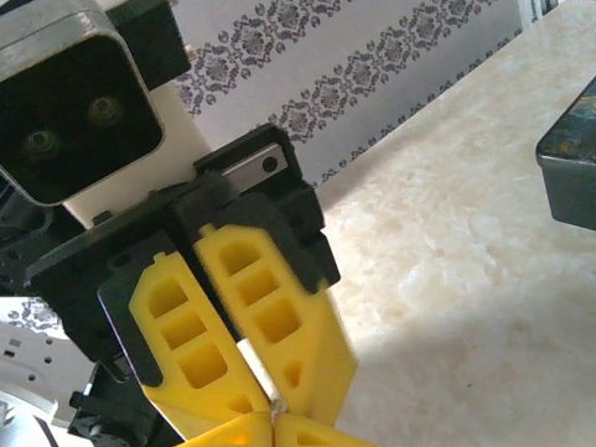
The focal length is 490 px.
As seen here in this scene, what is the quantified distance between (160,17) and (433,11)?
2.375 ft

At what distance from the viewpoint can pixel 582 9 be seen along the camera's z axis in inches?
28.51

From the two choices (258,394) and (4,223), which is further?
(4,223)

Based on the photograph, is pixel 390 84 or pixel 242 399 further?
pixel 390 84

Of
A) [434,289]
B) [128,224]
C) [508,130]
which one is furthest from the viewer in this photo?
[508,130]

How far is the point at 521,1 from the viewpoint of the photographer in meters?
0.808

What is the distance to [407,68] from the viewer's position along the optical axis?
778 millimetres

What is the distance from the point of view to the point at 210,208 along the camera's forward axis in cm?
15.2

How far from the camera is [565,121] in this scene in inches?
17.70

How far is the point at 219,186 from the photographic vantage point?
15.9 cm

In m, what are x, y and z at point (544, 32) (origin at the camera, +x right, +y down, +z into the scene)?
(0.349, -0.270, 0.727)

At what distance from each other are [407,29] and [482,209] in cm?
34.8

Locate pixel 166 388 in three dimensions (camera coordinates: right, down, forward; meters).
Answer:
(-0.032, 0.041, 0.116)

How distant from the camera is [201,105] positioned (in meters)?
0.672

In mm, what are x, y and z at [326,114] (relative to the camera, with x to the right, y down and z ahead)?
(42, -164, 754)

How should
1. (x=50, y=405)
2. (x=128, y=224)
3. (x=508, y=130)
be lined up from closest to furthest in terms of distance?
(x=128, y=224) < (x=50, y=405) < (x=508, y=130)

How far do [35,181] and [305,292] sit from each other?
7.9 cm

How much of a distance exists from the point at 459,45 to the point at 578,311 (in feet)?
1.724

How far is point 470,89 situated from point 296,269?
66.0 cm

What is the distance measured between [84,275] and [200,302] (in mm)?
47

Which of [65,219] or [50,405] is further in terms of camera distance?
[50,405]

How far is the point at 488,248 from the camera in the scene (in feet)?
1.636

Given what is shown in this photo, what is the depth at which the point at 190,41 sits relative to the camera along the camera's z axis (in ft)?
2.074
